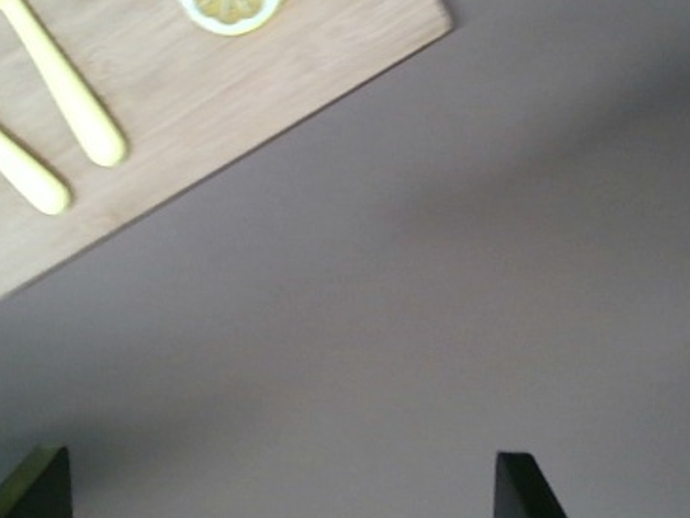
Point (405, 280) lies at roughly 16.8 inches from the camera.
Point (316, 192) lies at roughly 16.3 inches from the camera.
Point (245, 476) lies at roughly 19.1 inches from the camera.
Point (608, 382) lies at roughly 17.2 inches from the camera.
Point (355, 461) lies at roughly 18.6 inches from the camera.
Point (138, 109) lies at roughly 15.5 inches from the camera.
